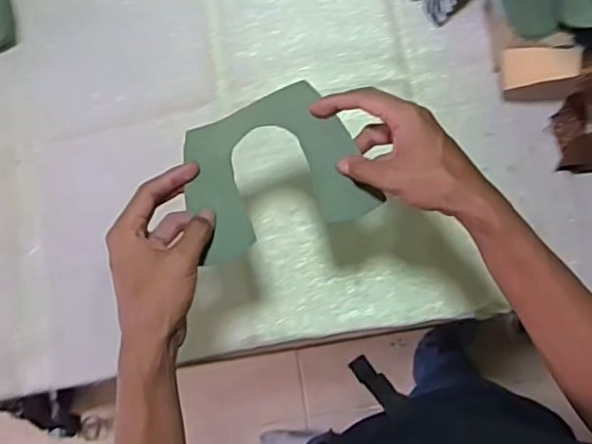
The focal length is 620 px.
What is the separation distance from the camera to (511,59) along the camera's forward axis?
0.75 m

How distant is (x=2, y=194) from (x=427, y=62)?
607mm

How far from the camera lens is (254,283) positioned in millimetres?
818

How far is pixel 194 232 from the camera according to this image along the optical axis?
1.594 feet

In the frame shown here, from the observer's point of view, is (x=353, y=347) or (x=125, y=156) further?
(x=353, y=347)

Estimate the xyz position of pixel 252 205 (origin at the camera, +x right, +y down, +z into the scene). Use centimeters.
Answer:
(-5.5, -2.4, 81.6)

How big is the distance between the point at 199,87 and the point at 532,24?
44.0cm

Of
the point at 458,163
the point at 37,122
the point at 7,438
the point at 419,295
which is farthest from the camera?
the point at 7,438

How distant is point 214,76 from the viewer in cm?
84.7

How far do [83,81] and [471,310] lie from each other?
599 mm

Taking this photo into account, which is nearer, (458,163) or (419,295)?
(458,163)

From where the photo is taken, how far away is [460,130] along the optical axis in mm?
828

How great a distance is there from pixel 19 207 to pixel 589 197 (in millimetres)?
752

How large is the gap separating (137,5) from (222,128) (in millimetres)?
428

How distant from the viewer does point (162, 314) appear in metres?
0.47

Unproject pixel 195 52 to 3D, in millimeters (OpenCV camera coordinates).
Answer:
(-137, -237, 850)

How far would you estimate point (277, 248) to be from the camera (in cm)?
79.6

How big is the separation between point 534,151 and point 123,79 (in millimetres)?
564

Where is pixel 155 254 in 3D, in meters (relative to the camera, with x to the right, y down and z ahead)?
(-0.105, 0.022, 0.480)

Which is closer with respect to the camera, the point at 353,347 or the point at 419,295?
the point at 419,295

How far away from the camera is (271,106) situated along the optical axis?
1.726 feet

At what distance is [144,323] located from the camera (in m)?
0.46

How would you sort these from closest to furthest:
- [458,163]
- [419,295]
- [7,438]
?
[458,163], [419,295], [7,438]
